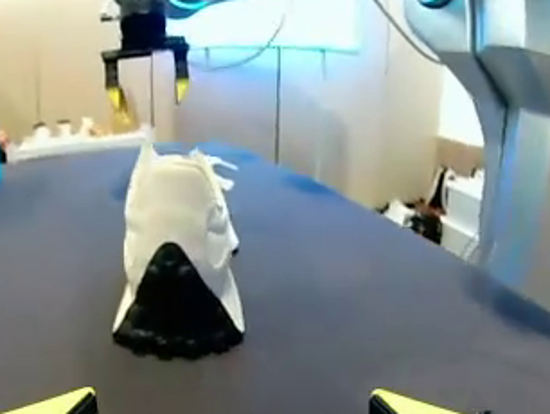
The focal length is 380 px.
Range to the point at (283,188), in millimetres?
675
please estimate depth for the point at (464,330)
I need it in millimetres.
273
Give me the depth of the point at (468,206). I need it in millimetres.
2180
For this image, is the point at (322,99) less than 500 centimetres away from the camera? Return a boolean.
True
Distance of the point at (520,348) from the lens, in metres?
0.247
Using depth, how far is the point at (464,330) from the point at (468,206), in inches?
86.0
